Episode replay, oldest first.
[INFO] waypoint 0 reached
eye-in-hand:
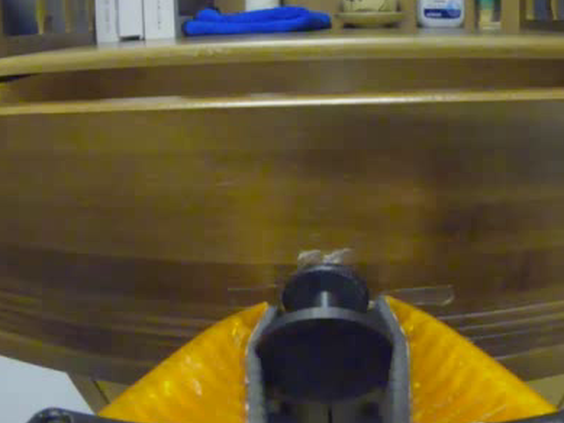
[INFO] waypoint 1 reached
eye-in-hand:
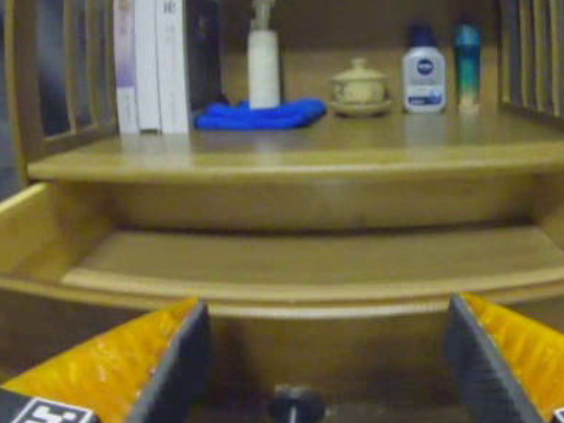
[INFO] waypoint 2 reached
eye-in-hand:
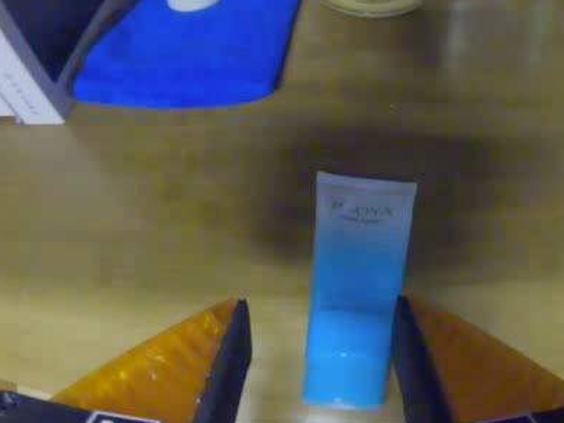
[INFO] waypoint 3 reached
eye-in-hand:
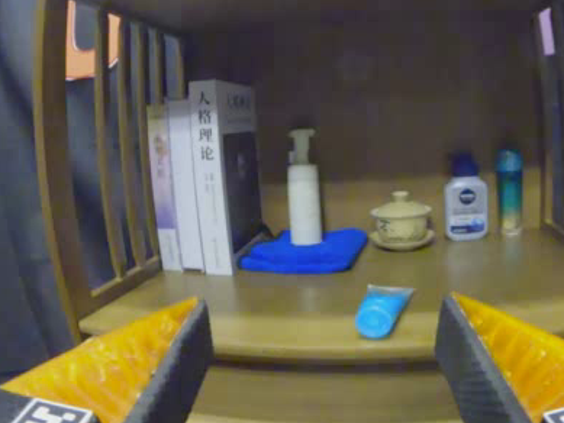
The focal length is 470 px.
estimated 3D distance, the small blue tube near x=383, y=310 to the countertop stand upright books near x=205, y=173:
28.5 cm
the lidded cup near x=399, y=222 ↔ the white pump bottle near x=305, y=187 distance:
14.1 cm
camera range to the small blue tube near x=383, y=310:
38.1 cm
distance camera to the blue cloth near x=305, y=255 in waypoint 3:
57.7 cm
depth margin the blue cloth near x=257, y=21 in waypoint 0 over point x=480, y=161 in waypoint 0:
31.6 cm
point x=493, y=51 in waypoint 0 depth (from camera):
23.9 cm
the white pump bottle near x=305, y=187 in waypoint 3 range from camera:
64.6 cm
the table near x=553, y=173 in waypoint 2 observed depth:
21.0 cm
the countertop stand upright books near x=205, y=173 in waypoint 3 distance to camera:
55.1 cm
